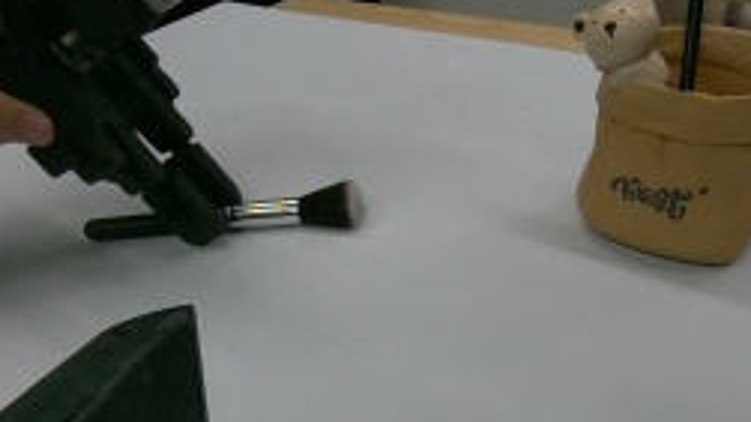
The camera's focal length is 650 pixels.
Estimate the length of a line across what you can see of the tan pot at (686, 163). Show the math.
Physical span: about 10.0 cm
Opposite edges: (666, 256), (717, 28)
Apparent span = sqrt((717 - 666)^2 + (256 - 28)^2) = 234 px
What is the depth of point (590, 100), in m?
0.407
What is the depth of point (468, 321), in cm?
26.5
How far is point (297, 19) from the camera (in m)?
0.604
